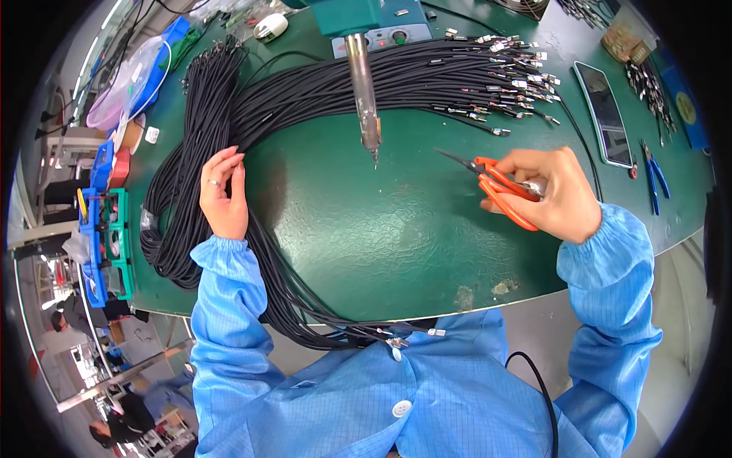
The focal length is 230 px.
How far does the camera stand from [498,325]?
1.334ft

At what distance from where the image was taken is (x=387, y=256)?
263mm

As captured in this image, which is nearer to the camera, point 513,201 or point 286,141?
point 513,201

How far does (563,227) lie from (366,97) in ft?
0.580

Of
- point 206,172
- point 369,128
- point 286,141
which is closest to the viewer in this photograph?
point 369,128

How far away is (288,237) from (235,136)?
0.581ft

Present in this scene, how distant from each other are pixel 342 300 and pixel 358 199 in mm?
124

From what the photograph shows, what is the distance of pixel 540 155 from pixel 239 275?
12.88 inches

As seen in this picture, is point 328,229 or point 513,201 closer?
point 513,201

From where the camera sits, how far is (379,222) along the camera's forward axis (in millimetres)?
262

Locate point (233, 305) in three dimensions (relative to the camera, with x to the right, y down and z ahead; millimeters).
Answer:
(-168, 77, 252)

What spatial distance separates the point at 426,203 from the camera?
0.814 feet

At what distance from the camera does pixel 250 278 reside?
10.12 inches

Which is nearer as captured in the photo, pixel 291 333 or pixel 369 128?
pixel 369 128

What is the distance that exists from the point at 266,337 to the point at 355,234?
0.230 m

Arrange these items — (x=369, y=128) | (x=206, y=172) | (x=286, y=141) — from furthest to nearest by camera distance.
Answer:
1. (x=286, y=141)
2. (x=206, y=172)
3. (x=369, y=128)

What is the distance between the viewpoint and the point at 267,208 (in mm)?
298

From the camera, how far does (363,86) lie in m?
0.129

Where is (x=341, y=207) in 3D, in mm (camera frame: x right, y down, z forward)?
(-30, -43, 272)

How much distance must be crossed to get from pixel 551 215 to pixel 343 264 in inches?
8.87

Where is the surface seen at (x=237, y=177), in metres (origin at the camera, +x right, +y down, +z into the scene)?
(-0.163, -0.084, 0.254)

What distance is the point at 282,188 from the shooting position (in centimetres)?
28.9

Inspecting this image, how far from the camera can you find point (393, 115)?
242mm
